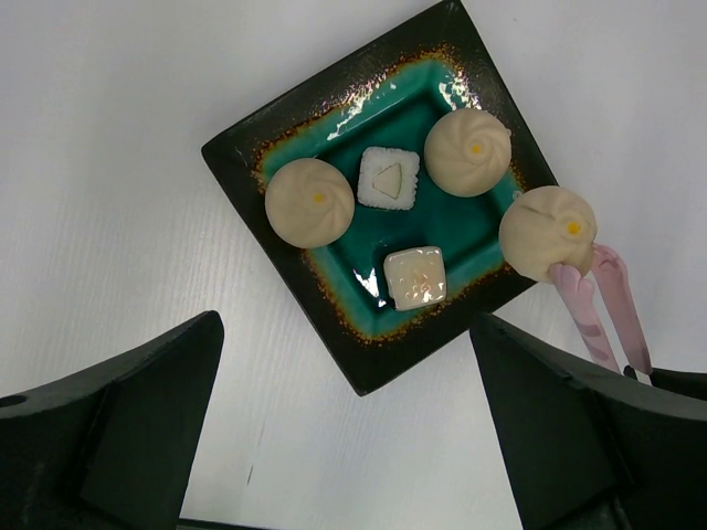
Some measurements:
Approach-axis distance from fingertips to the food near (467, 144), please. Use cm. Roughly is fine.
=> 16
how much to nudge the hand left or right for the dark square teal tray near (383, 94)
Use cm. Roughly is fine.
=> 2 to the right
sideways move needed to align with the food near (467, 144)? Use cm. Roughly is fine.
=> 7 to the right
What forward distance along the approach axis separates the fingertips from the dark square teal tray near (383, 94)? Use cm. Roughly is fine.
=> 21
